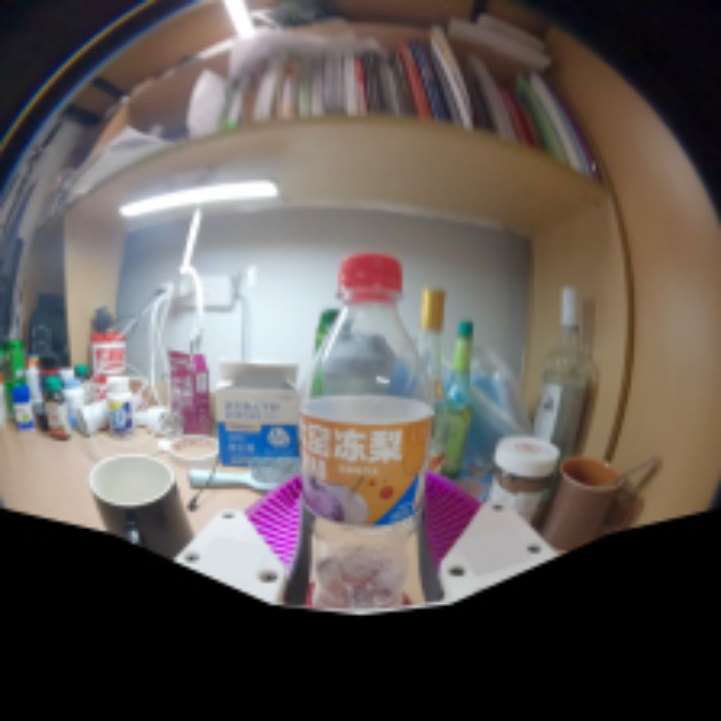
[request] What distance separates the surface at (x=378, y=490) from the surface at (x=481, y=265)? [cm] Roughly is fine. Just the number.
[reply] 67
[request] Camera-wise, the surface at (x=210, y=226) or the surface at (x=500, y=465), which is closer?
[reply] surface at (x=500, y=465)
[request] Tell me which of the surface at (x=149, y=474) and the surface at (x=587, y=378) is more distant from the lens.
[reply] surface at (x=587, y=378)
